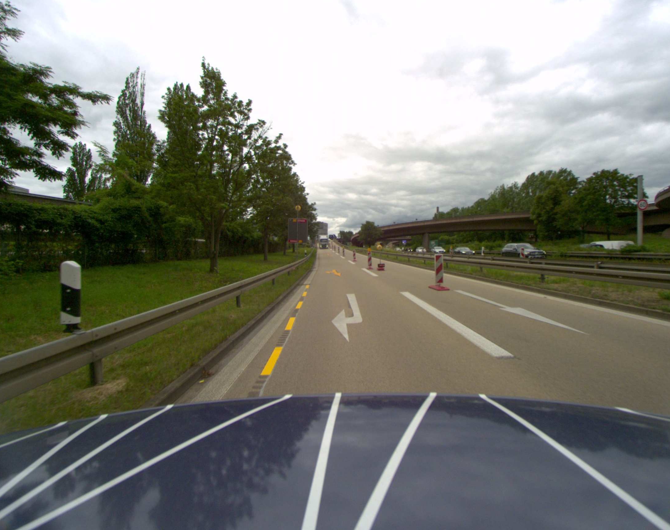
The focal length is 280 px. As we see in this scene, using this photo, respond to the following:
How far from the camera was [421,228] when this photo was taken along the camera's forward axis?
78569mm

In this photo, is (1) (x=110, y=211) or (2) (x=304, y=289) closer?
(2) (x=304, y=289)

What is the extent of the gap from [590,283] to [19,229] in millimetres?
17919

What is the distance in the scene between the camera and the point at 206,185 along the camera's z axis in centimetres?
1197

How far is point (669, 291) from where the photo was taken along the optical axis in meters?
5.67

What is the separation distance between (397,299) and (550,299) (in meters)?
4.40

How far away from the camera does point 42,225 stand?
34.2 feet

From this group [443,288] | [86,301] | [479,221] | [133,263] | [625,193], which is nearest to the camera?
[86,301]

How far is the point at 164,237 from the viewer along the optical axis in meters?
17.1

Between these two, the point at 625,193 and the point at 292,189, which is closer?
the point at 292,189

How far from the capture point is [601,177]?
4014cm

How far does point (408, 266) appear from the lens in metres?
22.6

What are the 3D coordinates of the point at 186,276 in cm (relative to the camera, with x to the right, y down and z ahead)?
(-667, 52, 1273)

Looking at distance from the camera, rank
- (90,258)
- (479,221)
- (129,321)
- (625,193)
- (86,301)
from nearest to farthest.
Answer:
(129,321) → (86,301) → (90,258) → (625,193) → (479,221)

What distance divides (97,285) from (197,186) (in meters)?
5.64

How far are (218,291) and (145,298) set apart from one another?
2.55m

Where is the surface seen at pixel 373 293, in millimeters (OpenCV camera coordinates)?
(1428, 1027, 10359)

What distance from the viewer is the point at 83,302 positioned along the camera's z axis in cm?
677

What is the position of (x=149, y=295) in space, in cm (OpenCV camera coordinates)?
(-561, 90, 862)

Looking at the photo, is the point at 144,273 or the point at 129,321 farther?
the point at 144,273

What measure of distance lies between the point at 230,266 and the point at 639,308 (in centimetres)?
1831

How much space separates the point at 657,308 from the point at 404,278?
9.46m

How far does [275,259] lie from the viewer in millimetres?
30124
